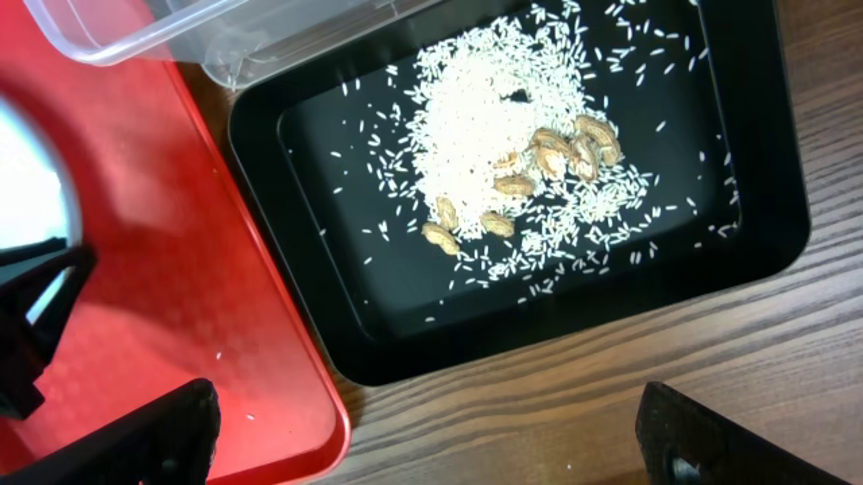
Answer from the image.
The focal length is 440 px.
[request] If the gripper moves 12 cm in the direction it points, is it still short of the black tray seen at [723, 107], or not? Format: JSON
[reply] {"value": true}
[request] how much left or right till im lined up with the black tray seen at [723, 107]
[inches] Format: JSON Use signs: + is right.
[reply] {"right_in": 6.4}
